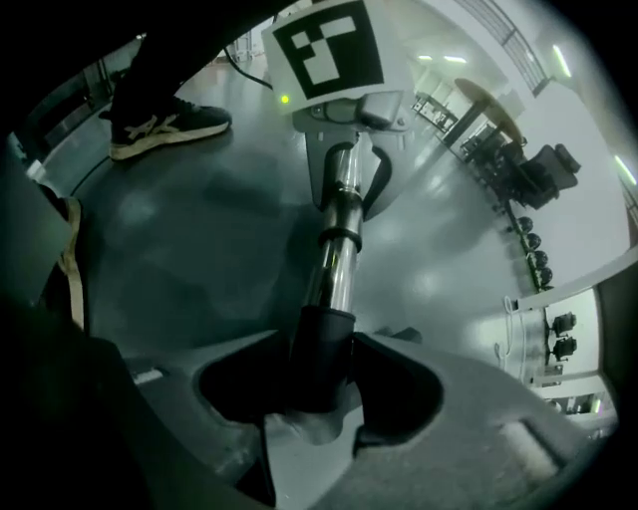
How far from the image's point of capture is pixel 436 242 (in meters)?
0.293

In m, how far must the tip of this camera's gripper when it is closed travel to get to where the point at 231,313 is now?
0.091

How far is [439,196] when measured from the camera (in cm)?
40.2

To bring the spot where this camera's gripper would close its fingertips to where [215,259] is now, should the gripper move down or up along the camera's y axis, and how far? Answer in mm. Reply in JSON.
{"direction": "up", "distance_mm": 48}

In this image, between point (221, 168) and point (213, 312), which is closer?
point (213, 312)

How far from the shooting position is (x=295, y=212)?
206 mm

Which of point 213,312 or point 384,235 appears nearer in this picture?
point 213,312

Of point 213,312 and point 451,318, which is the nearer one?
point 213,312

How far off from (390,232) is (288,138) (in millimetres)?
285

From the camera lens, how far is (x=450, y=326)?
225 mm

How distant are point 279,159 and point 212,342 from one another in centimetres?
28.7

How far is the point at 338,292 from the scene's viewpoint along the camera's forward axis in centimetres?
10.0

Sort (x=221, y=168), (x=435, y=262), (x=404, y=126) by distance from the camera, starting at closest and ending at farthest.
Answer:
(x=404, y=126) → (x=221, y=168) → (x=435, y=262)

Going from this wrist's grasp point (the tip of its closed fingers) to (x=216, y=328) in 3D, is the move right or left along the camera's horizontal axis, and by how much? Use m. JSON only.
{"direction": "left", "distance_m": 0.099}

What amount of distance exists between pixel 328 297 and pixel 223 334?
12.0 cm

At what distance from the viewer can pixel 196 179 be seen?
0.580 feet

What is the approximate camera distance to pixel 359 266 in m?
0.203

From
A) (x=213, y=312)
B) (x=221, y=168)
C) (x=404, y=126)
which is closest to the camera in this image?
(x=404, y=126)

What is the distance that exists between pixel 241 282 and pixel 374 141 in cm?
19.5

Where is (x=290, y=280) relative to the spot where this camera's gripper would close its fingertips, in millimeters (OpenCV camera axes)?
(-27, -24, 63)

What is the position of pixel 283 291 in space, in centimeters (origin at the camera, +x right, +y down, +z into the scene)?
(-4.1, 4.1, 16.3)

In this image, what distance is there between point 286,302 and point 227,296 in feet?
0.211

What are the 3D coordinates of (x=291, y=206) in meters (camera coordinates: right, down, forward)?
(-0.041, -0.069, 0.207)

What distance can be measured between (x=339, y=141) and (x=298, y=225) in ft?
0.370

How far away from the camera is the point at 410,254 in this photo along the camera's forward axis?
24.7 cm

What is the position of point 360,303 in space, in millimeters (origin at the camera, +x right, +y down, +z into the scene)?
(52, 62, 185)

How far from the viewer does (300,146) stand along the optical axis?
27.0cm
